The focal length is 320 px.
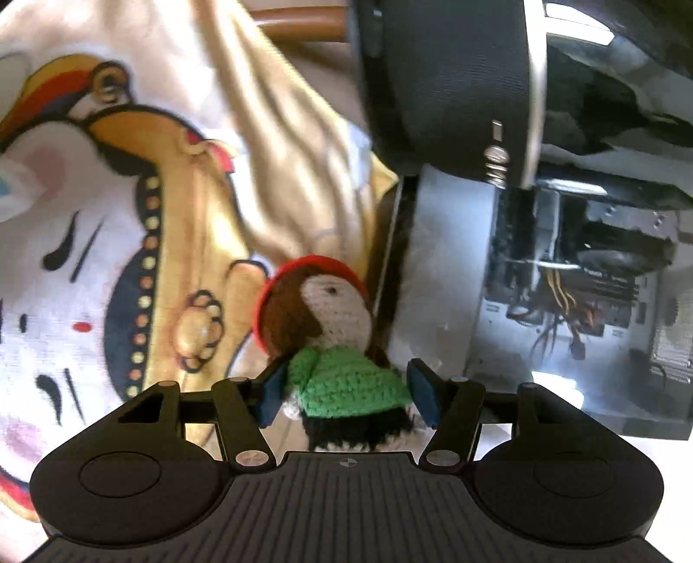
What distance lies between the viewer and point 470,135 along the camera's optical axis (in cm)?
14.3

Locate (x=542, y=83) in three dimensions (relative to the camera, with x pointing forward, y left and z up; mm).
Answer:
(99, -82, 83)

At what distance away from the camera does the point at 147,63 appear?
81mm

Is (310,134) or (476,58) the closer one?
(476,58)

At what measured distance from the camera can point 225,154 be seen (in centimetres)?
13.1

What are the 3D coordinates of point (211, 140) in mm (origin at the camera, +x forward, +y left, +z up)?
(122, 59, 61)

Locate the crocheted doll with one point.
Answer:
(334, 334)

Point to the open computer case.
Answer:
(563, 277)

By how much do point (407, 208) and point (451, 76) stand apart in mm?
213

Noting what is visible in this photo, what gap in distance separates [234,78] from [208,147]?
1.38 inches

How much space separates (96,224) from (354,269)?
220 millimetres

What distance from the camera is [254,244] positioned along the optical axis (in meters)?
0.16

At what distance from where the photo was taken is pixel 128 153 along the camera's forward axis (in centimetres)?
9.0

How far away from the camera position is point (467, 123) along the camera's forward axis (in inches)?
5.42

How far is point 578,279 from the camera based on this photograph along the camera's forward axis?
0.33 metres

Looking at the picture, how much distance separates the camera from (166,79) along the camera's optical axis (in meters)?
0.09

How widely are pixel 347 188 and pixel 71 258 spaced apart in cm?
19.9

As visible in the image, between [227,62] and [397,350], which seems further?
[397,350]

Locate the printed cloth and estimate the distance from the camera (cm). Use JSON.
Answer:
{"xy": [108, 243], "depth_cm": 9.1}

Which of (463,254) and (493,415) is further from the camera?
(463,254)
